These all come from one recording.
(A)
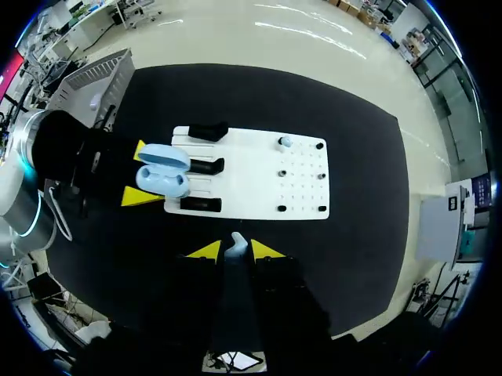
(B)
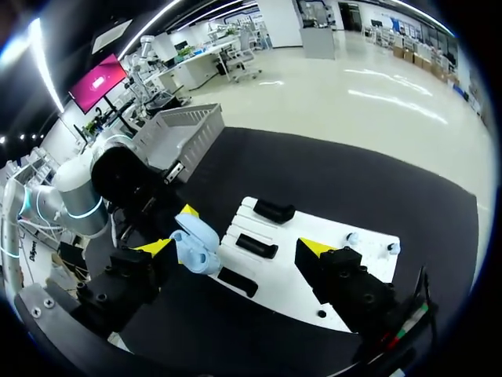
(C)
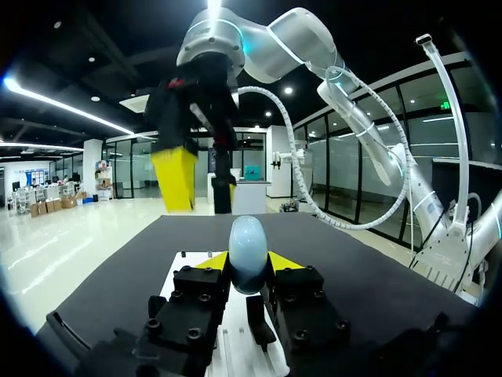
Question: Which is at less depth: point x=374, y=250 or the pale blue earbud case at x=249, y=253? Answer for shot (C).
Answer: the pale blue earbud case at x=249, y=253

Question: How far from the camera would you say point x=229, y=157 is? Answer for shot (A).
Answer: 280 mm

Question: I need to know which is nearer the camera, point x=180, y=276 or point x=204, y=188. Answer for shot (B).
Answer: point x=180, y=276

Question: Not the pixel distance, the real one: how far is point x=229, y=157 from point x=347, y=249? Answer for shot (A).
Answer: 302 mm

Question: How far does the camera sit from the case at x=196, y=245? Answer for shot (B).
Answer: 130 mm

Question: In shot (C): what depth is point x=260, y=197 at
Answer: 2576 mm

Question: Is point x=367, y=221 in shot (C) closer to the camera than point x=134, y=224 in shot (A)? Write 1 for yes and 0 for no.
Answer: 0

